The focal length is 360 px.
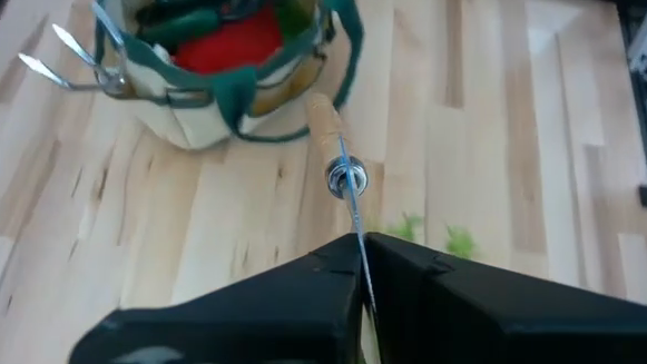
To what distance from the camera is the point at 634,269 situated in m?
0.369

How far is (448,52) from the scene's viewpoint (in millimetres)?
425

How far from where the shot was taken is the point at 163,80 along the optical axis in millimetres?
230

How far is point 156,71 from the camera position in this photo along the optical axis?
0.223 meters

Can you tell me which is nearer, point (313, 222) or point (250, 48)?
point (250, 48)

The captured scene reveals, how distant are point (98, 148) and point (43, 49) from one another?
4.75 inches

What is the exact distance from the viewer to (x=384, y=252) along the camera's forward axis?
0.085 meters

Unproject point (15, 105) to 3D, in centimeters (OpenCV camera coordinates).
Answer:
(-28.2, -7.0, 33.3)

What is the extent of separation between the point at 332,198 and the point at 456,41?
25.3 centimetres

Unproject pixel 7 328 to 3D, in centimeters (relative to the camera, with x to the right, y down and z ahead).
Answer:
(-24.2, 11.3, 27.7)

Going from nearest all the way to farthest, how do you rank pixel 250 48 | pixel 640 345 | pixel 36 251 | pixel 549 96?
pixel 640 345 → pixel 250 48 → pixel 36 251 → pixel 549 96

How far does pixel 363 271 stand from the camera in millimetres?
80

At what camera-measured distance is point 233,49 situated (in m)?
0.257

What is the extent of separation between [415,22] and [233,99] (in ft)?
1.022

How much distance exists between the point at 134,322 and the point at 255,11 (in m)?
0.256

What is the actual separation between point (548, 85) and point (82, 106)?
510 mm

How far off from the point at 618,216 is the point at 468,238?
0.186m

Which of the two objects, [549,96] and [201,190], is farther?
[549,96]

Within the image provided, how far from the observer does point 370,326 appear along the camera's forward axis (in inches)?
3.43

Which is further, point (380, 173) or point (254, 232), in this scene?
point (380, 173)

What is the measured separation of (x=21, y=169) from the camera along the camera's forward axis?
12.43 inches

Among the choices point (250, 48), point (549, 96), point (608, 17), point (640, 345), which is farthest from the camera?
point (608, 17)

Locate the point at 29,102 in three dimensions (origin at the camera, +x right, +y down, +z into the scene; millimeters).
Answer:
(-271, -73, 336)
